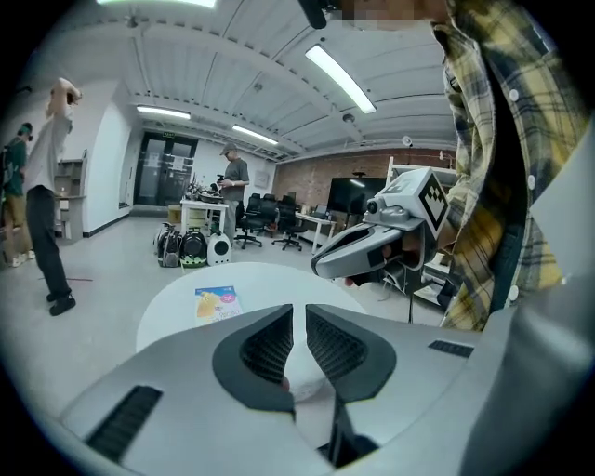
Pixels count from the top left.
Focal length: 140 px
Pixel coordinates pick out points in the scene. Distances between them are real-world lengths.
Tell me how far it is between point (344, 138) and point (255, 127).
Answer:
about 7.6 ft
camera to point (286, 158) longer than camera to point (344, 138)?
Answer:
yes
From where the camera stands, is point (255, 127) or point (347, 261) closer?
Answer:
point (347, 261)
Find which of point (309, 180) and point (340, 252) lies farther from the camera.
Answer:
point (309, 180)
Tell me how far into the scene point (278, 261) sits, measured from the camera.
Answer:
about 7.4 ft
